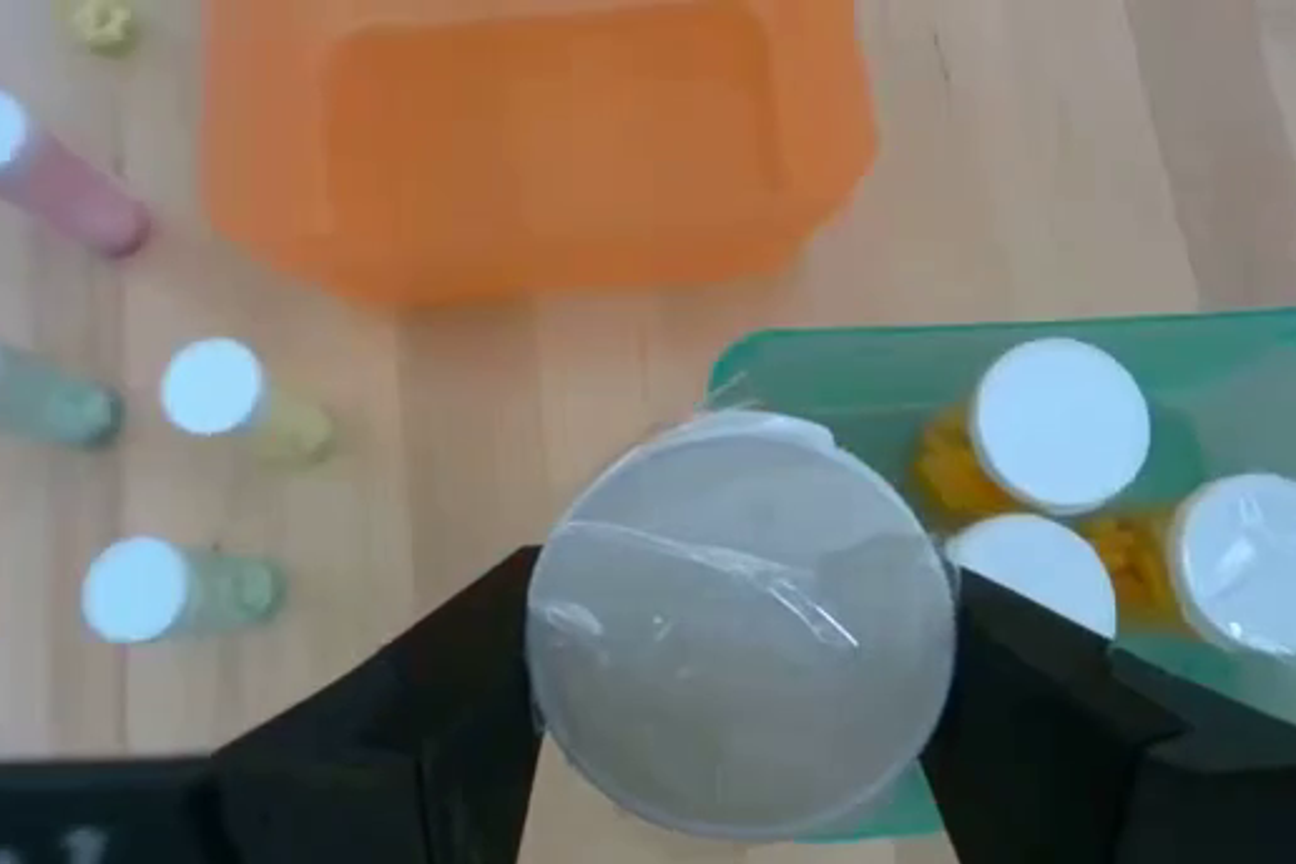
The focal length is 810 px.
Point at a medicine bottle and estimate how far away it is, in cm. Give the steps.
Position in the image: (744, 624)
Edges: (607, 794), (883, 478)
Apparent size = √((883 - 607)² + (794 - 478)²) = 420 px
Actual size ≈ 4.4 cm
Depth = focal length · actual size / apparent size = 810 · 4.4 / 420 = 8.5 cm
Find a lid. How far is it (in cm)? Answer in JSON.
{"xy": [601, 566], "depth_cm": 8.7}
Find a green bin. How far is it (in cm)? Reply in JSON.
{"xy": [1292, 378], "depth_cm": 28.3}
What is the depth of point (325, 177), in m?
0.30
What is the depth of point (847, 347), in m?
0.22
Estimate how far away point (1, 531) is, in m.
0.27
